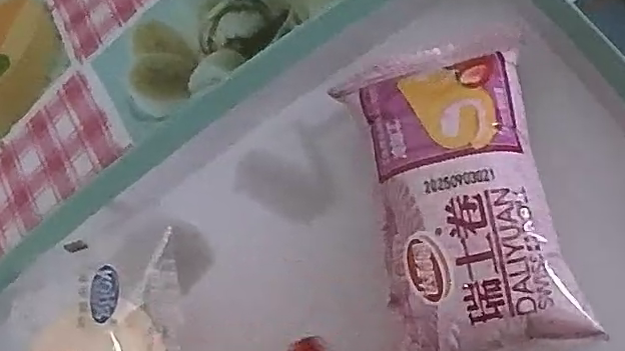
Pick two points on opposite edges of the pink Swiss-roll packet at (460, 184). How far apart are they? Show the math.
True size: about 8.4 cm
Endpoints: (434, 68), (498, 348)
Apparent size = sqrt((498 - 434)^2 + (348 - 68)^2) = 287 px
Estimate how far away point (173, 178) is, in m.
0.23
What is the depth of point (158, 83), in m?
0.26
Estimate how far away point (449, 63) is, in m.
0.18
